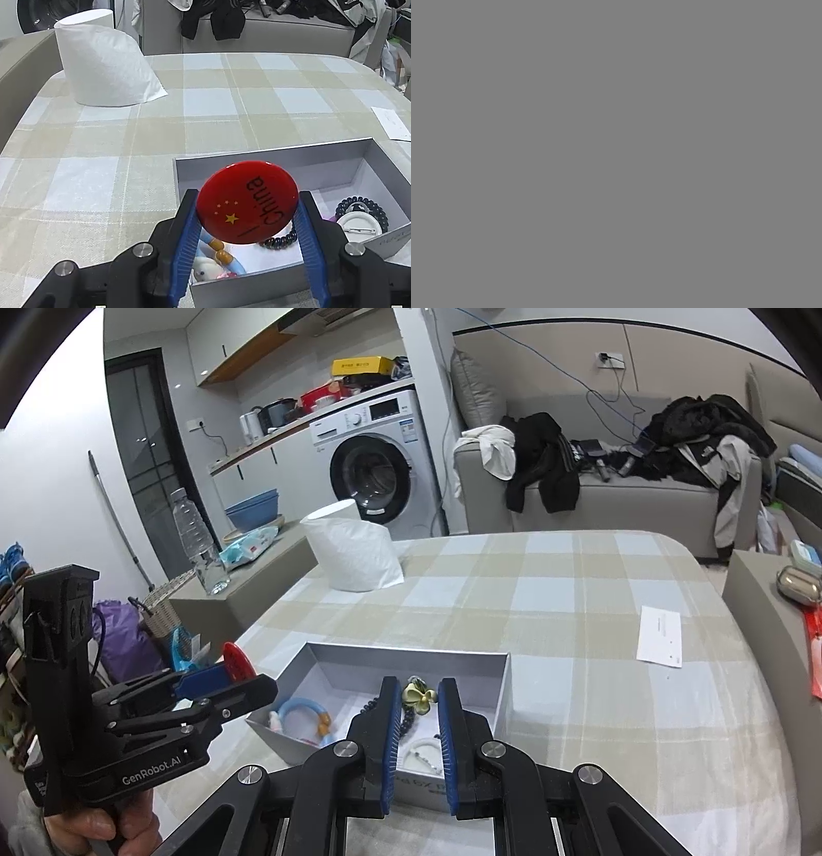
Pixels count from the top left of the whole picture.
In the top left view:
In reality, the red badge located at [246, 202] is 1.6 inches wide.
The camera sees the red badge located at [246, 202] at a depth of 4.1 inches.
